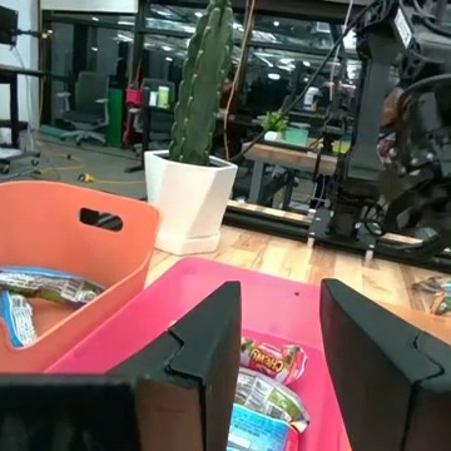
[request] Find the gripper-frame vertical offset from the pointing axis to the pink tray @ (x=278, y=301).
[reply] 178 millimetres down
[request] What's the approach-axis offset to the pink tray from the fingertips?
[reply] roughly 307 millimetres
